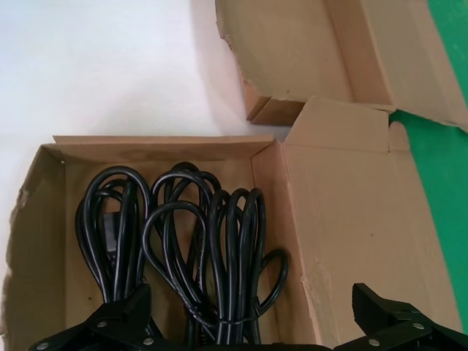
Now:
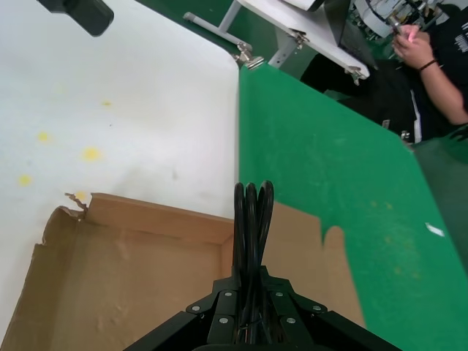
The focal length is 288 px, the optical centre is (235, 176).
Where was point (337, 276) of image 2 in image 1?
[422, 22]
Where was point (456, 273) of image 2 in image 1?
out of view
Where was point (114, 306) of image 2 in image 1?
[262, 19]
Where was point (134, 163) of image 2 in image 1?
out of view
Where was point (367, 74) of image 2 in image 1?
out of view
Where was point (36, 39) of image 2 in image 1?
out of view
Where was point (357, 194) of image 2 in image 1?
out of view
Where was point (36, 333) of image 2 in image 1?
[225, 17]
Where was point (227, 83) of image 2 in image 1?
out of view
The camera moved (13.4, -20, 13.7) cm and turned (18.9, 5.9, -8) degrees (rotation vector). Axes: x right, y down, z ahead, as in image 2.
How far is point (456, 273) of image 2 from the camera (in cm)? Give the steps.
In image 1: out of view, so can't triangulate
Estimated depth ≈ 62.6 cm
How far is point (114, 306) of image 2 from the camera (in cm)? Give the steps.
In image 1: (262, 19)
Lens distortion: small
Corrected for the turn = (262, 19) rotated by (-18.9, -5.9, 8) degrees = (244, 130)
Parallax in y = 130 - 306 = -176 px
Pixels from centre = 130 - 176 = -46 px
Depth = (focal length · move down - pixels from centre · move ahead) / parallax = (288 · (-20) - (-46) · 13.7) / (-176) = (-5760 - (-630.2)) / (-176) = -5129.8 / (-176) = 29.1 cm
